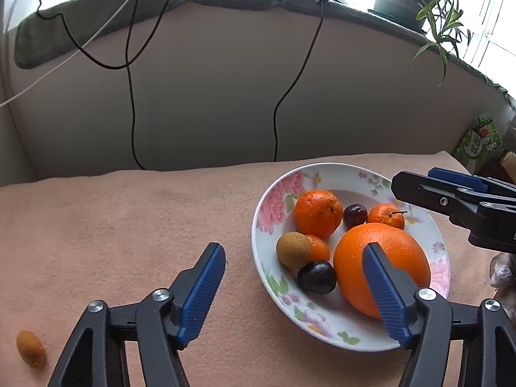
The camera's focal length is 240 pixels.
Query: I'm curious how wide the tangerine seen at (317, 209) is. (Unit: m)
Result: 0.040 m
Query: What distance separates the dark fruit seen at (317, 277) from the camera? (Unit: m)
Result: 0.155 m
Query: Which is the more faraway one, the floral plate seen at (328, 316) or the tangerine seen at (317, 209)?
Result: The tangerine
